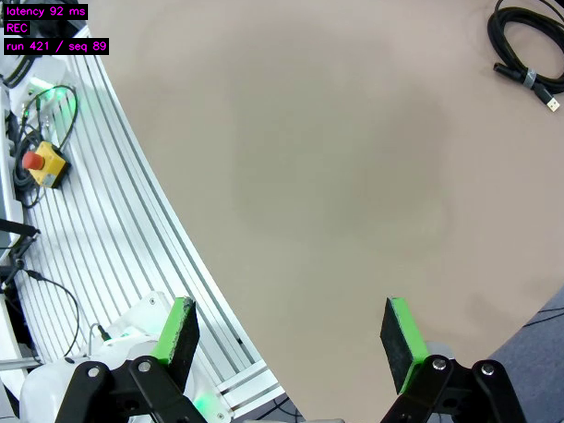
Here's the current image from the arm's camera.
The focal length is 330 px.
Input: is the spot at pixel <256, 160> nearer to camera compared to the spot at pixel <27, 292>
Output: yes
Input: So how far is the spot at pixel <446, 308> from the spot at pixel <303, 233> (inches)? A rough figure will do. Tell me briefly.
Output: It's about 6 in.
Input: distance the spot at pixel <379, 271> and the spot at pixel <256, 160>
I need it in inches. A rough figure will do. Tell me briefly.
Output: The distance is about 7 in.
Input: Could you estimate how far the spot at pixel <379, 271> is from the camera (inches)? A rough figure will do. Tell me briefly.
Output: 12 in, roughly.
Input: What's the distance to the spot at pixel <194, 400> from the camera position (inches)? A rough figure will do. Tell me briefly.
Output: The depth is 17 in.
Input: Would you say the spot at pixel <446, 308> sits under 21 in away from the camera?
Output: yes
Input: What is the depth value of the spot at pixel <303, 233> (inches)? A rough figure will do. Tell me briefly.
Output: 13 in, roughly.
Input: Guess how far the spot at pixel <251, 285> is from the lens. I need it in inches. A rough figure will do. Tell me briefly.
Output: Estimated at 13 in.
